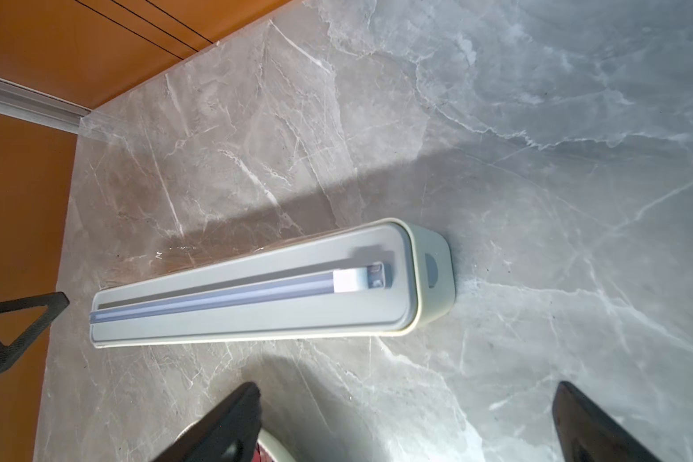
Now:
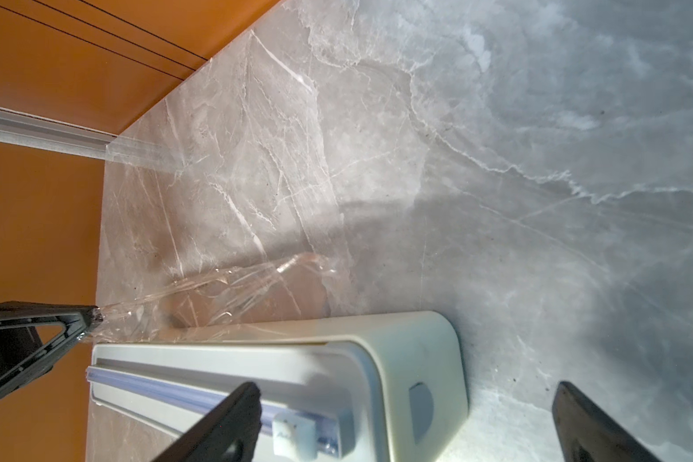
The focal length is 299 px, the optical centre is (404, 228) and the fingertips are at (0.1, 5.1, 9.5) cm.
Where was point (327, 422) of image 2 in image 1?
[375, 267]
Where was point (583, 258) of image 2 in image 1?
[533, 184]
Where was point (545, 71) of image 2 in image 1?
[512, 66]
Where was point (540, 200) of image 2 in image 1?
[507, 150]
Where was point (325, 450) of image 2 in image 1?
[374, 285]
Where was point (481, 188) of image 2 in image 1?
[467, 143]
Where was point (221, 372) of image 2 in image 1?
[269, 270]
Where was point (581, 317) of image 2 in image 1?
[531, 221]
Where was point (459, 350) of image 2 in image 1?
[450, 256]
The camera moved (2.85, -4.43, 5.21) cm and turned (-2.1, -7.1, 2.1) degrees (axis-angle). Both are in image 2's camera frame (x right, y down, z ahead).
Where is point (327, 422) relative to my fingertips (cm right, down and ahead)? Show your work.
Match in image 1: (375, 267)
Lens distortion: small
Corrected for the turn = (375, 267) rotated by (2.1, 7.1, -2.1) degrees = (413, 256)
Parallax in y = 256 − 422 = -166 px
Pixels from centre = 256 − 228 = 28 px
Depth = (focal length × move down − pixels from centre × move ahead) ÷ parallax = (299 × (-4.43) − 28 × 5.21) ÷ (-166) = (-1324.57 − 145.88) ÷ (-166) = -1470.45 ÷ (-166) = 8.9 cm
Right of the camera ≈ -2.3 cm
Down from the camera ≈ 5.4 cm
Offset = (right, down, depth) − fingertips = (-2.3, 5.4, 8.9) − (0.1, 5.1, 9.5) = (-2.4, 0.3, -0.6) cm
Between the fingers? maybe
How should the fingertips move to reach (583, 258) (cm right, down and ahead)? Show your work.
Match in image 1: (533, 184)
Lens distortion: small
Corrected for the turn = (533, 184) rotated by (2.1, 7.1, -2.1) degrees = (579, 164)
Parallax in y = 164 − 258 = -94 px
Pixels from centre = 164 − 228 = -64 px
Depth = (focal length × move down − pixels from centre × move ahead) ÷ parallax = (299 × (-4.43) − (-64) × 5.21) ÷ (-94) = (-1324.57 − (-333.44)) ÷ (-94) = -991.13 ÷ (-94) = 10.5 cm
Right of the camera = (x − centre x) × depth ÷ focal length = (583 − 404) × 10.5 ÷ 299 = 6.3 cm
Down from the camera = (y − centre y) × depth ÷ focal length = (258 − 228) × 10.5 ÷ 299 = 1.1 cm
Offset = (right, down, depth) − fingertips = (6.3, 1.1, 10.5) − (0.1, 5.1, 9.5) = (6.2, -4.0, 1.0) cm
Between the fingers? no
